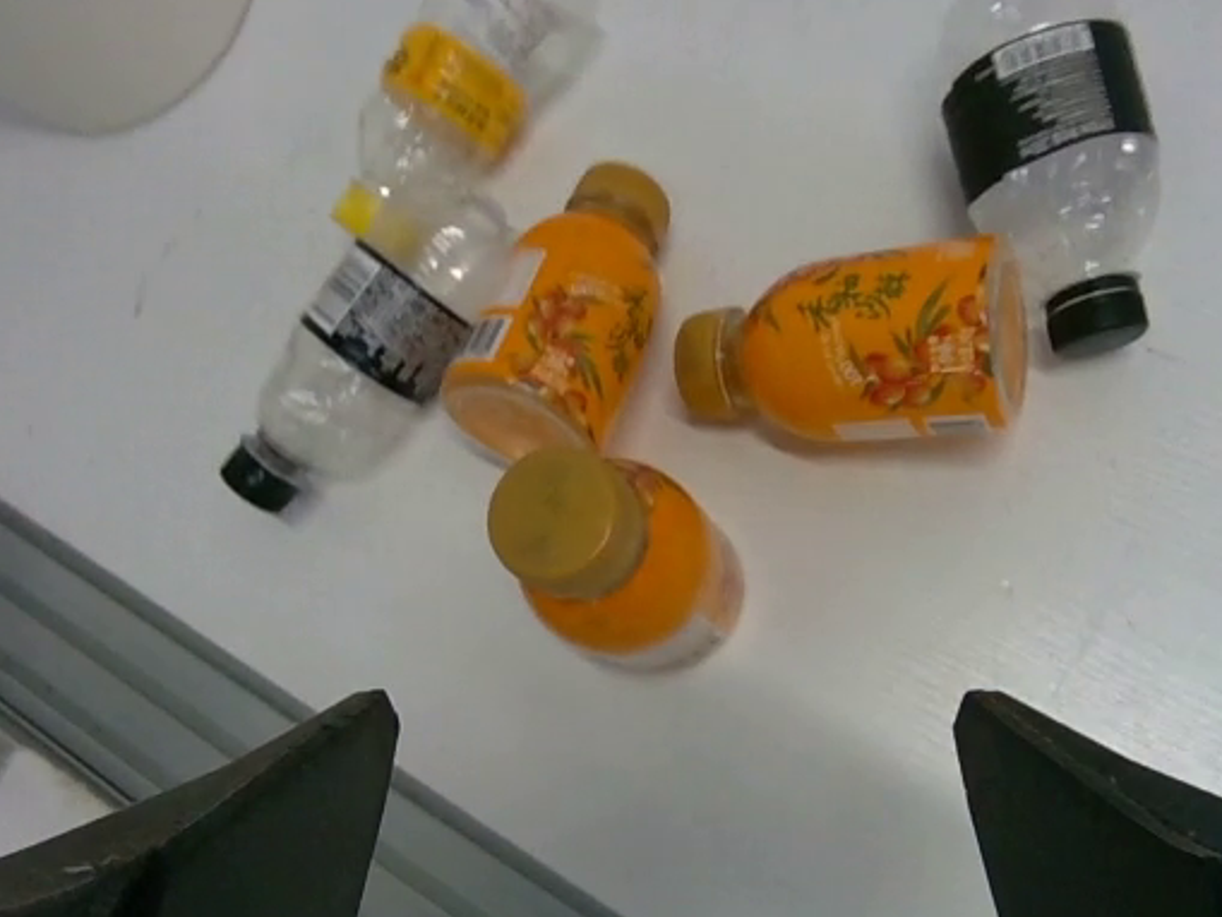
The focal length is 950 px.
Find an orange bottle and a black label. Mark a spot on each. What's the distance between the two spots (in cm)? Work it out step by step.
Orange bottle: pixel (889, 344), depth ≈ 29.0 cm
Black label: pixel (1052, 90), depth ≈ 30.6 cm
Gap in the image plane ≈ 10.5 cm
Depth gap = 30.6 - 29.0 = 1.6 cm
Distance = √(gap in the image plane² + depth gap²) = √(10.5² + 1.6²) = 10.6 cm
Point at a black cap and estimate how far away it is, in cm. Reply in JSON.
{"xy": [1095, 318], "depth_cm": 31.0}
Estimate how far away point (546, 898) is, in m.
0.351
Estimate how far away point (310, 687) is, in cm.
39.3
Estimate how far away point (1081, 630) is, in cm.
32.2
